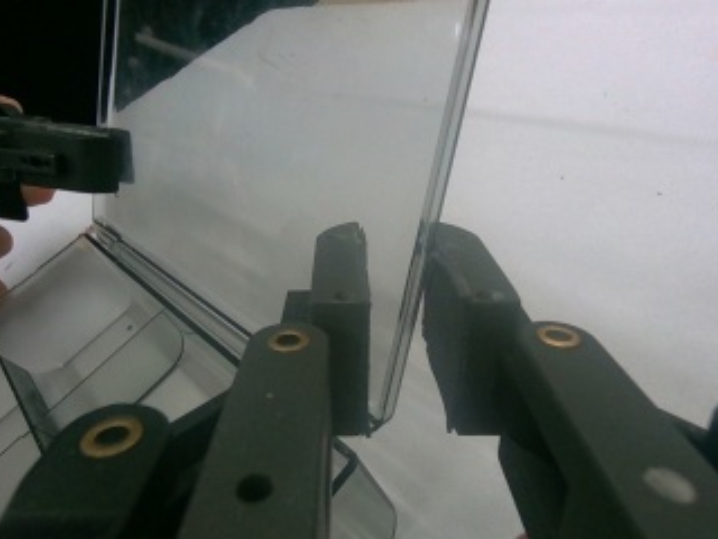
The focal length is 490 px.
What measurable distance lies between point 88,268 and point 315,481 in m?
0.209

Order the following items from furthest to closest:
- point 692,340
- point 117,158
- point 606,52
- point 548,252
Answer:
point 606,52, point 117,158, point 548,252, point 692,340

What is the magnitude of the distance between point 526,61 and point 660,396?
21.4cm

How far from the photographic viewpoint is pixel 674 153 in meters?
0.192

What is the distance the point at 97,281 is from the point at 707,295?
0.240 metres

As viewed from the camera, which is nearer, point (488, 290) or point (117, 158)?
point (488, 290)

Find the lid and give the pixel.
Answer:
(288, 144)

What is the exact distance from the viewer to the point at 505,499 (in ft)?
0.418

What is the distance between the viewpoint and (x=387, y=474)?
14.3 centimetres

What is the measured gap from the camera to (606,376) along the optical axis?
0.208ft

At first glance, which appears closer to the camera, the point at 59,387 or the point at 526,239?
the point at 526,239

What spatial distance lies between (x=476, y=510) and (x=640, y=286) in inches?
3.48

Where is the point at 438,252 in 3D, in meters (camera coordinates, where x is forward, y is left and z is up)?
(0.095, -0.015, 0.003)

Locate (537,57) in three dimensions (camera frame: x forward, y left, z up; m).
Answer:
(0.279, -0.103, 0.122)

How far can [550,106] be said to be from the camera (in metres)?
0.242

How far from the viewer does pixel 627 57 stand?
0.816ft

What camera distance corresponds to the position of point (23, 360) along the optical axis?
0.213m

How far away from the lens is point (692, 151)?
0.190 m
